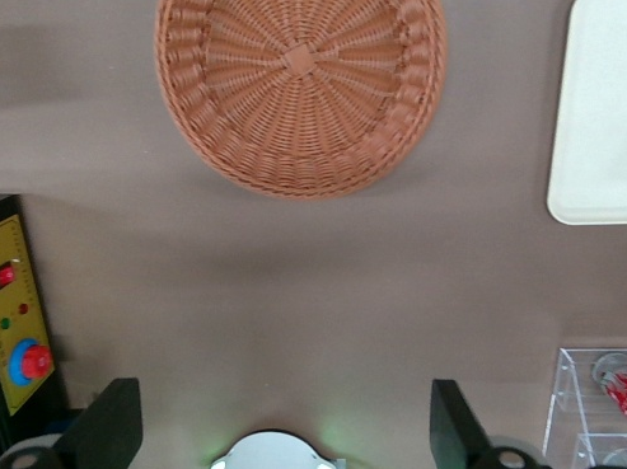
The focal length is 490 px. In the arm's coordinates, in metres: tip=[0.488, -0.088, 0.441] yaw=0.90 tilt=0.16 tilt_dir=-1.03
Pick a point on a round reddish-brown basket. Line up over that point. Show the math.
Round reddish-brown basket: at (299, 55)
Where the gripper would land: (333, 161)
Offset right in the image ~ -0.037 m
Offset up in the image ~ 0.114 m
Image right, in the arm's axes = (cos(yaw), sin(yaw)) = (cos(0.90), sin(0.90)) = (0.622, 0.783)
Image up, in the arm's axes = (-sin(yaw), cos(yaw)) = (-0.783, 0.622)
Move = offset right * image right + offset up * image up = -0.037 * (0.622, 0.783) + 0.114 * (-0.783, 0.622) = (-0.112, 0.042) m
New position = tip + move = (0.488, -0.088) + (-0.112, 0.042) = (0.376, -0.046) m
Length of the move = sqrt((-0.112)**2 + 0.042**2) = 0.120 m
Lined up to begin with (within 0.02 m)? 0.120 >= 0.02, so no
